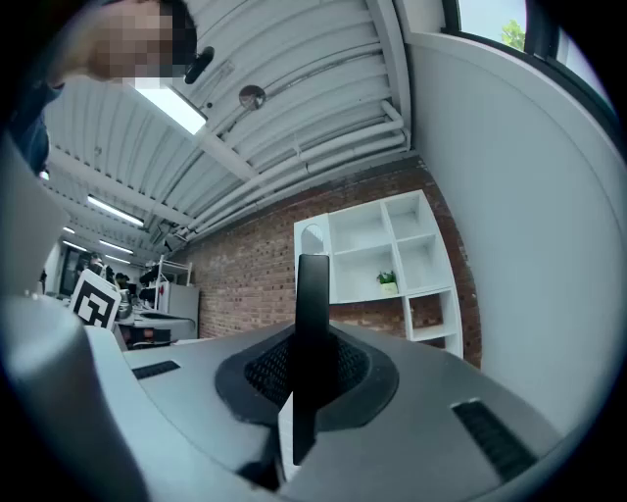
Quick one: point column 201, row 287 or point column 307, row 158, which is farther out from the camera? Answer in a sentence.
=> I'd go with point column 201, row 287.
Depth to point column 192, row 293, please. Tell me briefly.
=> Maybe 2.02 m.
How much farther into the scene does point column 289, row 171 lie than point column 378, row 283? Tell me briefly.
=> 0.45 m, approximately.
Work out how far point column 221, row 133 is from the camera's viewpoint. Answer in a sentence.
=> The camera is 1.23 m from point column 221, row 133.
